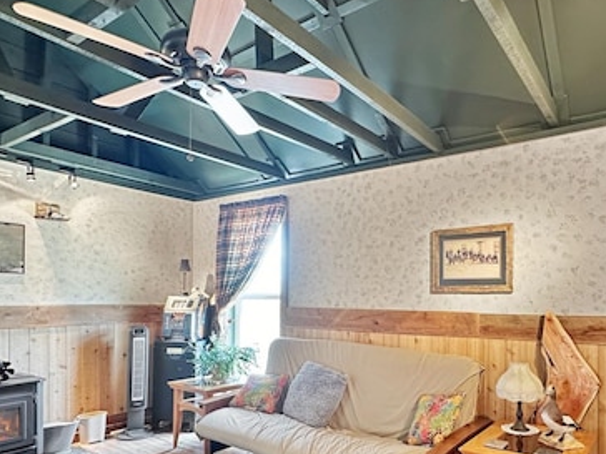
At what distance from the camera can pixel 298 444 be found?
286 centimetres

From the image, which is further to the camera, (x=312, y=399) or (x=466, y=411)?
(x=312, y=399)

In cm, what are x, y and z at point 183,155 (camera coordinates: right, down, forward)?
(-126, -75, 517)

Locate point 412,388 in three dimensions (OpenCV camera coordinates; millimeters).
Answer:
(801, 1177, 3028)

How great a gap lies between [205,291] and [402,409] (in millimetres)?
2963

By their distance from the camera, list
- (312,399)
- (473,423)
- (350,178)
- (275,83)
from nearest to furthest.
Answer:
1. (275,83)
2. (473,423)
3. (312,399)
4. (350,178)

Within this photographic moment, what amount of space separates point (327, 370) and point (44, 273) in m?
2.84

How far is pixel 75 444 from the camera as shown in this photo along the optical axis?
4.28 m

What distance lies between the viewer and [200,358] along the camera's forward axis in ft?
13.7

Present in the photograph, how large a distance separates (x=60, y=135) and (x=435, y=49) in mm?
3591

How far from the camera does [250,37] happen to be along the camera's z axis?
3434 millimetres

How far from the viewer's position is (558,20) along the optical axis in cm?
238

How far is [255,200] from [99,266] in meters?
1.72

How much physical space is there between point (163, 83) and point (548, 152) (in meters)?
2.40

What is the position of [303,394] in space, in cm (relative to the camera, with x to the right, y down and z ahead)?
(2, 133, 339)

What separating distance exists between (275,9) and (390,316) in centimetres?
244

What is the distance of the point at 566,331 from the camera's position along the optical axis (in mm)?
2620

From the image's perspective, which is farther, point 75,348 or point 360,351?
point 75,348

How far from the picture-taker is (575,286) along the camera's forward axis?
265 centimetres

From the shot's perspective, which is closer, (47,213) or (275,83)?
(275,83)

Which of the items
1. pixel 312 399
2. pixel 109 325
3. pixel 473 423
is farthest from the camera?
pixel 109 325

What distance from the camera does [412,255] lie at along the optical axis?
351 cm

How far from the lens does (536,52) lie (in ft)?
8.26
